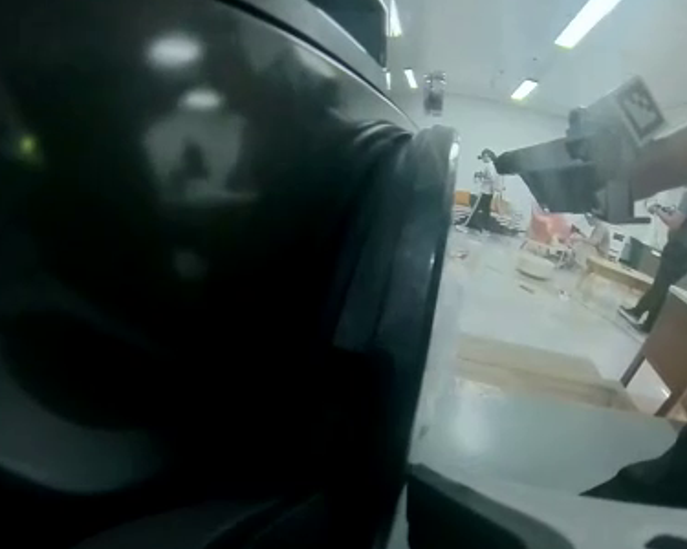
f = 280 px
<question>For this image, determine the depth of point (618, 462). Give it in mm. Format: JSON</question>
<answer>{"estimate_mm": 470}</answer>
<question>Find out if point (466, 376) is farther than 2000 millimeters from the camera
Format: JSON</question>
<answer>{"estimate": false}</answer>
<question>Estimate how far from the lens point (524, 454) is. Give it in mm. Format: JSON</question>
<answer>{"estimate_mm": 582}</answer>
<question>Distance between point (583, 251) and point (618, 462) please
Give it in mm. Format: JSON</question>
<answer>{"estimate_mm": 3985}</answer>
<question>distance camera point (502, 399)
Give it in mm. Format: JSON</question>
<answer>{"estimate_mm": 827}</answer>
